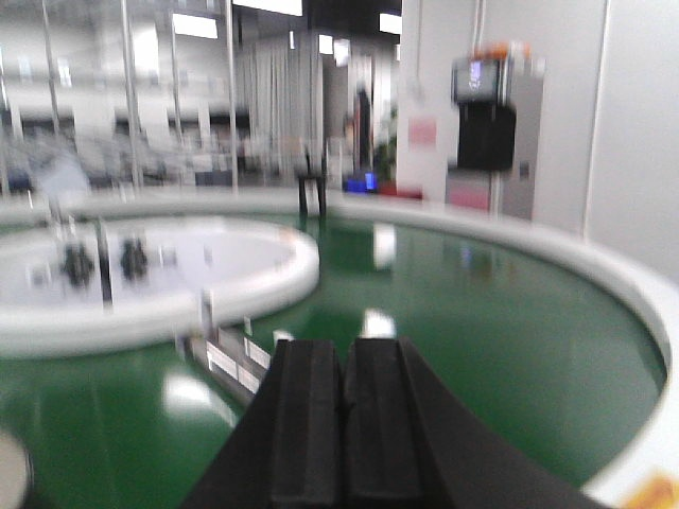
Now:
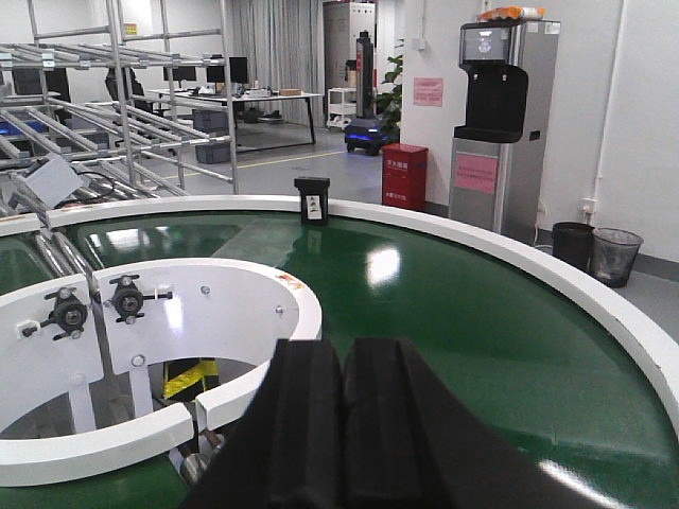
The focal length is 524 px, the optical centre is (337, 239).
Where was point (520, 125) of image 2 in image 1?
[510, 159]
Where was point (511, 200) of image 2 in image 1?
hidden
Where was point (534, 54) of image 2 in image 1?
[520, 93]
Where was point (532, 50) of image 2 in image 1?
[519, 89]
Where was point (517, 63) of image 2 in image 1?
[505, 97]
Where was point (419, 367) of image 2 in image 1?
on the gripper
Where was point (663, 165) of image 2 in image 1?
[648, 196]
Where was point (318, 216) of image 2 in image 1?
[317, 210]
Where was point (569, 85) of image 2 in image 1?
[555, 123]
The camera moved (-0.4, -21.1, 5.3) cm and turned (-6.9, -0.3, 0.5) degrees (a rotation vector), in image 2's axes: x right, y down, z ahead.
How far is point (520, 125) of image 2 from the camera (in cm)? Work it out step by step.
In image 1: (510, 159)
Lens distortion: small
Without the rotation = (510, 159) rotated by (6.9, 0.3, -0.5) degrees = (517, 91)
Disparity in y = 91 - 125 = -34 px
Pixels from centre = 91 - 239 = -148 px
Depth = (focal length * move down - pixels from centre * move ahead) / disparity = (524 * (-21.1) - (-148) * 5.3) / (-34) = (-11056.4 - (-784.4)) / (-34) = -10272 / (-34) = 302.1 cm
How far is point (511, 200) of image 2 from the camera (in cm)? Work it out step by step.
In image 1: hidden, so can't triangulate
Depth by eye ~ 312.4 cm
